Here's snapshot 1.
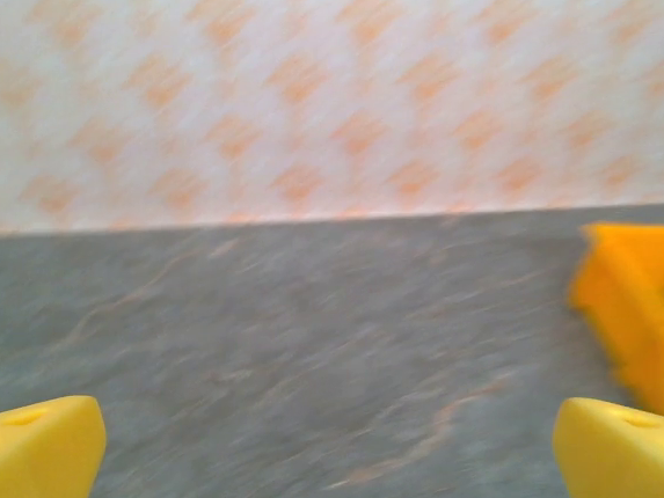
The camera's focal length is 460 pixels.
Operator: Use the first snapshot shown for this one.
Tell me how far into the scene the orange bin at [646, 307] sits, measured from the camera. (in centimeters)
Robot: 35.4 cm.
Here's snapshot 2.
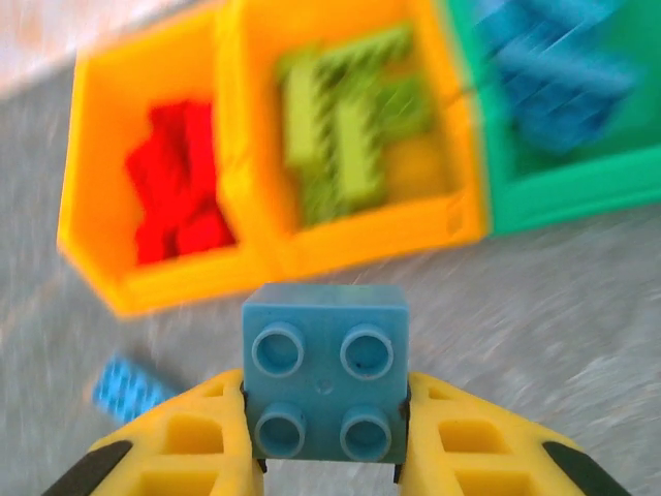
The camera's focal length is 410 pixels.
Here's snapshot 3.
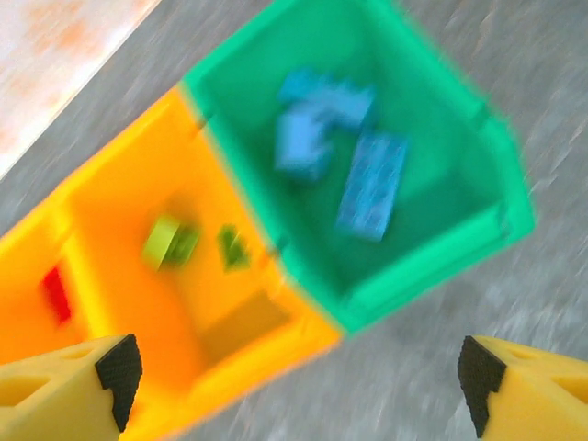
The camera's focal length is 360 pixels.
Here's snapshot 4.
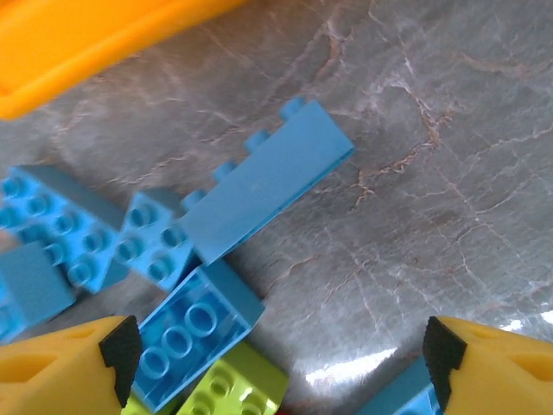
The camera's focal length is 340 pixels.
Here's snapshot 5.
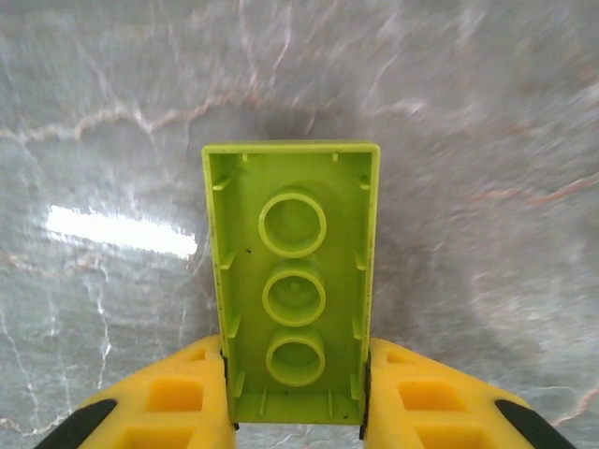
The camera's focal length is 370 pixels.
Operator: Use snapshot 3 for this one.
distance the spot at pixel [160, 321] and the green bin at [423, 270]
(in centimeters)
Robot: 17.9 cm.
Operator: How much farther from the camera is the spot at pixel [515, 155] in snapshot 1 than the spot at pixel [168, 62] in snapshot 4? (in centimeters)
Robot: 42.7 cm.
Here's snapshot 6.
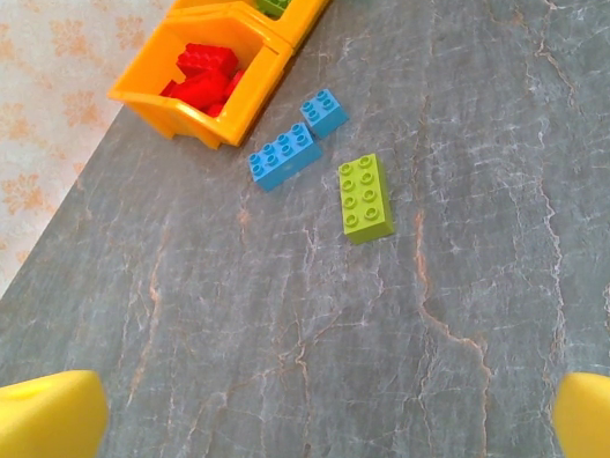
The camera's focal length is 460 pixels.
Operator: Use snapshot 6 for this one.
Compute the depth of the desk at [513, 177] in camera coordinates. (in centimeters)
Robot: 29.9 cm.
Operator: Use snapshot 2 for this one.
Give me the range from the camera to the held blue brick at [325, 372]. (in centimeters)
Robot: 8.0 cm.
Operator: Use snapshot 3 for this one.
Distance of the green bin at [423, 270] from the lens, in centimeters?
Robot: 19.4 cm.
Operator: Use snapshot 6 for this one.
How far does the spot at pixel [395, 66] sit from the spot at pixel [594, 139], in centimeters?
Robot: 18.7 cm.
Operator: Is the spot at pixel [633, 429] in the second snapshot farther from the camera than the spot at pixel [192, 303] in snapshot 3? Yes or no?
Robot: No.
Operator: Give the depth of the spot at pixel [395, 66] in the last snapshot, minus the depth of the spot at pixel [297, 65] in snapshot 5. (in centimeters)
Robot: 32.7 cm.
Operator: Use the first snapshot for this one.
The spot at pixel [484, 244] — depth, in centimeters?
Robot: 53.1 cm.
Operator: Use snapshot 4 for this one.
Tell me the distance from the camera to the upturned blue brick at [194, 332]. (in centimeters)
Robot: 13.4 cm.
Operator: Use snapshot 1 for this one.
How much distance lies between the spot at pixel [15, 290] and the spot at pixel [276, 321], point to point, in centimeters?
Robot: 26.6 cm.
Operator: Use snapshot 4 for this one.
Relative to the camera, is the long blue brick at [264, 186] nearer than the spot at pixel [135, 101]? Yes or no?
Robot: Yes.
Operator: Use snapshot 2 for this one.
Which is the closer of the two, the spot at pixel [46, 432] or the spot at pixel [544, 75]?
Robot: The spot at pixel [544, 75].
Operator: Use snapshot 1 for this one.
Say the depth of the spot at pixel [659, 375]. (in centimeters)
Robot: 34.1 cm.
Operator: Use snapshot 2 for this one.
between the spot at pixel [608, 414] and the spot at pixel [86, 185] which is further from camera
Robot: The spot at pixel [86, 185].
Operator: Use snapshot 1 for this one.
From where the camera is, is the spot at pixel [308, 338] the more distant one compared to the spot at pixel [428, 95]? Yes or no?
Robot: No.
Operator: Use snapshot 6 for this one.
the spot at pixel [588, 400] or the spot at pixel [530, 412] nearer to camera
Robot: The spot at pixel [588, 400].
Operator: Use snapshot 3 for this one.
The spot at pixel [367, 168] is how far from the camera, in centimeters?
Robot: 22.8 cm.
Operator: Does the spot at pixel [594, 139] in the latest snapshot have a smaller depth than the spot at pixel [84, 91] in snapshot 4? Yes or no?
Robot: No.
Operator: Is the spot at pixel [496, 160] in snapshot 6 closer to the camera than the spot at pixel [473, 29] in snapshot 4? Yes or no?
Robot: No.
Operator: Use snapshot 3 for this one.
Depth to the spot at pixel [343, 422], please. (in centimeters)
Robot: 23.9 cm.
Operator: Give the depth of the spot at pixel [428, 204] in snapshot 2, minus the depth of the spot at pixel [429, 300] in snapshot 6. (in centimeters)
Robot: -7.9 cm.
